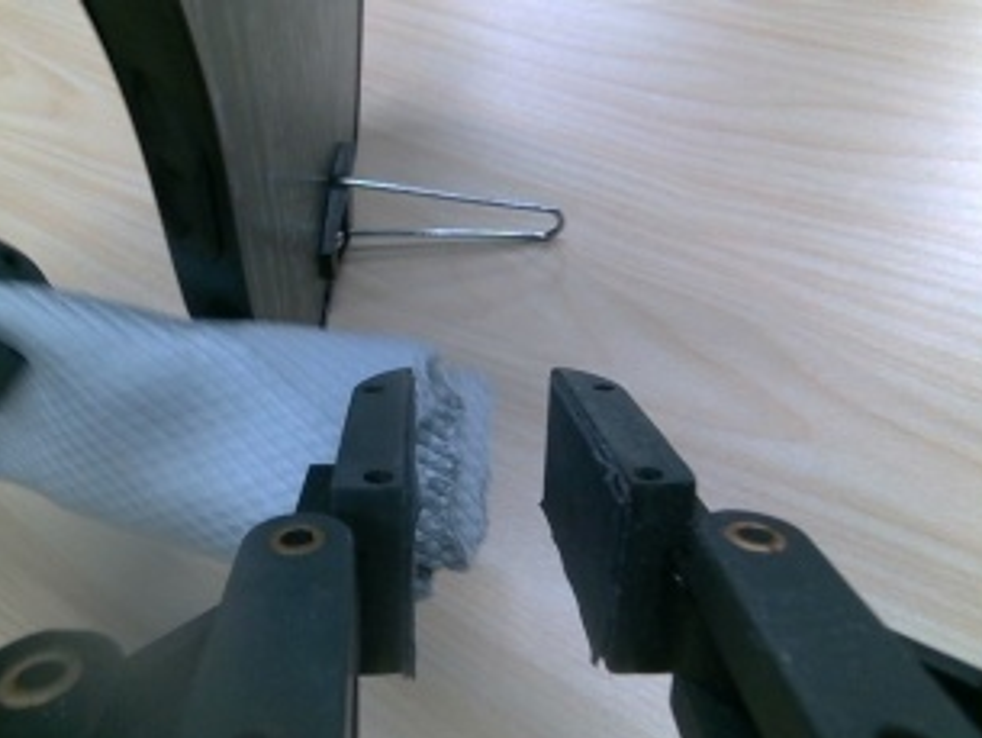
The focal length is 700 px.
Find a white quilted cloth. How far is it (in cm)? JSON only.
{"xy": [162, 423], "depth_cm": 11.8}
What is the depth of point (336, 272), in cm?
22.7
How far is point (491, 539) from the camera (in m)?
0.177
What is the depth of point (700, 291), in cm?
21.0
